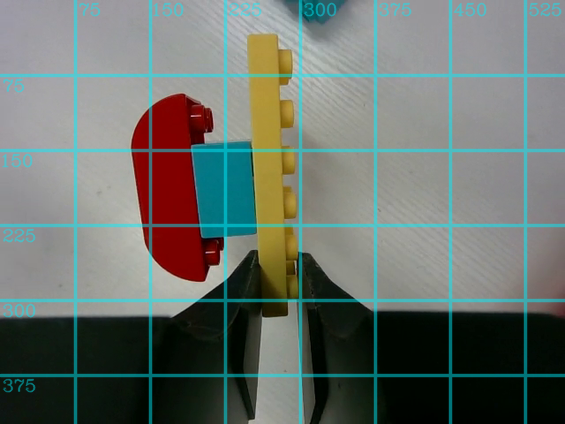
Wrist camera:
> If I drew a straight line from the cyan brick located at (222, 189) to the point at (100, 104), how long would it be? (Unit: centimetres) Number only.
14.0
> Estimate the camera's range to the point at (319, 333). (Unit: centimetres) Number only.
6.5
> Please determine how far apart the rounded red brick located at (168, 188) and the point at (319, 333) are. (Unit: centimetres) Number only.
7.6
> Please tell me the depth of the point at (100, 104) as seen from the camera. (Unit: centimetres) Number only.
20.8
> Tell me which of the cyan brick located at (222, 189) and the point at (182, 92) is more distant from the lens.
point at (182, 92)
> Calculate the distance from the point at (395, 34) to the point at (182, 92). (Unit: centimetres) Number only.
12.0
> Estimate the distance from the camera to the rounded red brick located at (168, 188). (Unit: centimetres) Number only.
11.7
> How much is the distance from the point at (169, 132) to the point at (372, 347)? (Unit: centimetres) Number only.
10.0
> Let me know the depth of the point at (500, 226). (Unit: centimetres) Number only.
17.7
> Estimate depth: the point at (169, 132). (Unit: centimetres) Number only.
11.3
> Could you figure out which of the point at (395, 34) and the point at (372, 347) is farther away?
point at (395, 34)
